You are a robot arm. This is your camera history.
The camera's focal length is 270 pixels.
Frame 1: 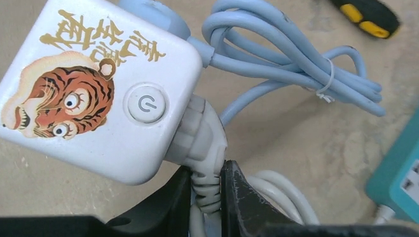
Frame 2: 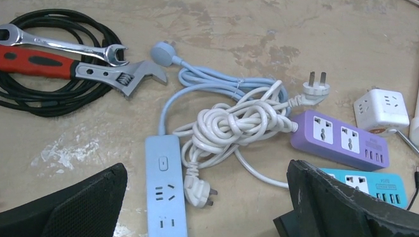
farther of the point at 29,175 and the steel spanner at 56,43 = steel spanner at 56,43
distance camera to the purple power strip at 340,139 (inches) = 14.6
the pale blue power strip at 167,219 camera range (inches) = 12.5
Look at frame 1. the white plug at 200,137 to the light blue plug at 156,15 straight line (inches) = 2.2
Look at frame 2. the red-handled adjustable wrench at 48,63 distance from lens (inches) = 14.7
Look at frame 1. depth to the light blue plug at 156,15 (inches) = 4.5
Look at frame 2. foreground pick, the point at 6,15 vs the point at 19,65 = point at 19,65
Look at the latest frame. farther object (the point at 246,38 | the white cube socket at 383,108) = point at 246,38
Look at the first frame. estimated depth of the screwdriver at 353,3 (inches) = 10.4
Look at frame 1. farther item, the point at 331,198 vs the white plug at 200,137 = point at 331,198
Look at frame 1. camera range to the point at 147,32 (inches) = 3.9
